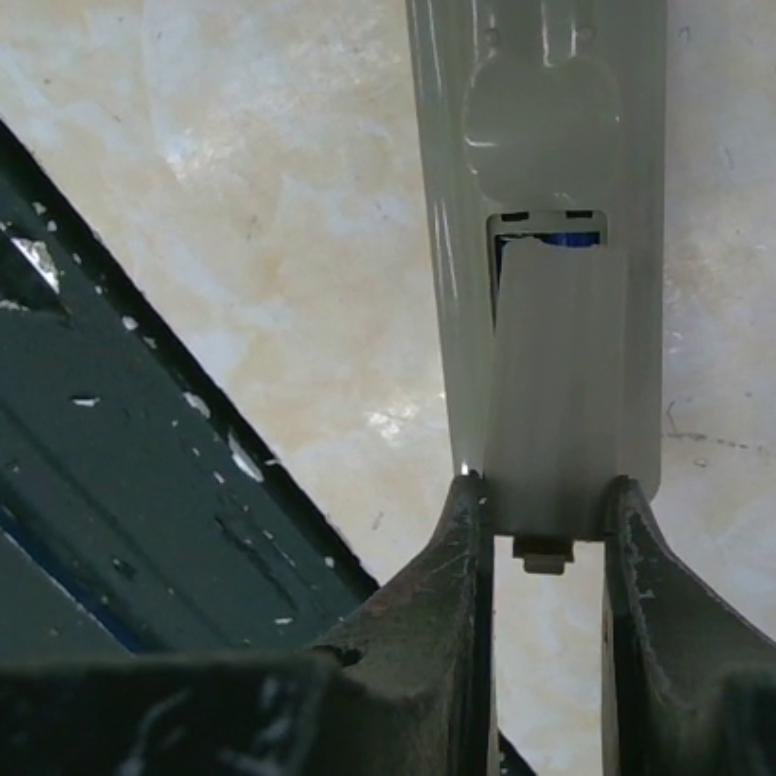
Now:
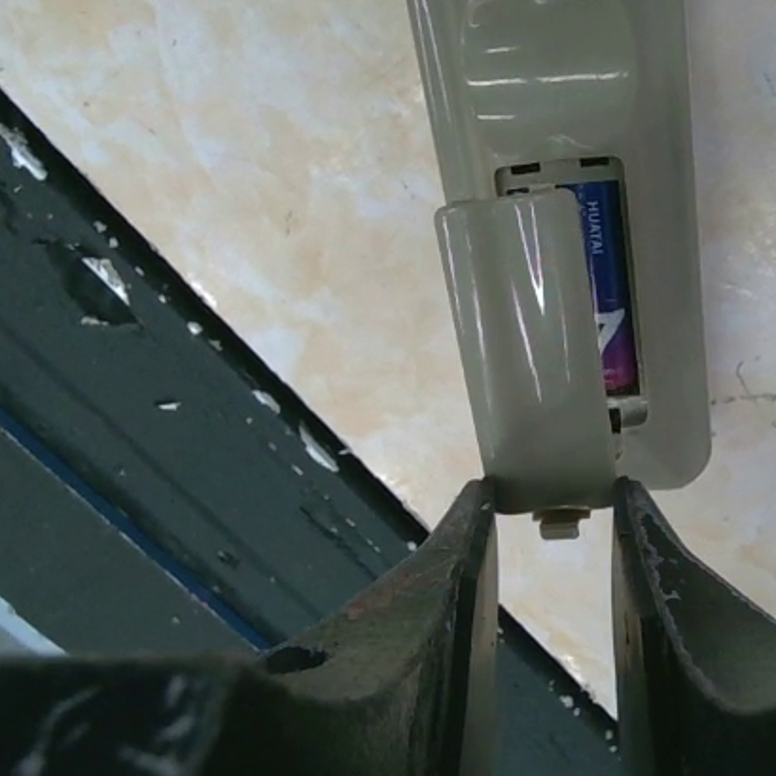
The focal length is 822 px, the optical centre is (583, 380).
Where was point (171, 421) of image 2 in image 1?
[84, 417]
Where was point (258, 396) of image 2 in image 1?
[188, 399]
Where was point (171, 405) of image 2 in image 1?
[87, 401]
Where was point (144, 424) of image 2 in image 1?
[52, 419]
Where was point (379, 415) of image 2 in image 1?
[315, 427]
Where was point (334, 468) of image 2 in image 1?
[258, 478]
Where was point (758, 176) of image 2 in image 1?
[708, 237]
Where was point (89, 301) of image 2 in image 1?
[11, 284]
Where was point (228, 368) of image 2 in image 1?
[159, 367]
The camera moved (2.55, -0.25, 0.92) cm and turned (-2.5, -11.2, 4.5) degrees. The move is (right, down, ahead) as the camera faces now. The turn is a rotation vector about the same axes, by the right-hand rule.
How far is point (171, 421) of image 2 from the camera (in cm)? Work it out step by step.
Same point in image 1: (84, 417)
Lens distortion: small
With the camera's turn undone = (84, 417) rotated by (2.5, 11.2, -4.5) degrees = (286, 409)
Parallax in x = 286 − 171 = 115 px
Pixels from centre = 286 − 583 = -297 px
Depth = (focal length × move right − pixels from centre × move ahead) / parallax = (822 × 2.55 − (-297) × 0.92) / 115 = (2096.1 − (-273.24)) / 115 = 2369.34 / 115 = 20.6 cm
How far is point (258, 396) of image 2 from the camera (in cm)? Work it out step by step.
Same point in image 1: (188, 399)
Lens distortion: small
With the camera's turn undone = (188, 399) rotated by (2.5, 11.2, -4.5) degrees = (372, 386)
Parallax in x = 372 − 258 = 114 px
Pixels from centre = 372 − 583 = -211 px
Depth = (focal length × move right − pixels from centre × move ahead) / parallax = (822 × 2.55 − (-211) × 0.92) / 114 = (2096.1 − (-194.12)) / 114 = 2290.22 / 114 = 20.1 cm
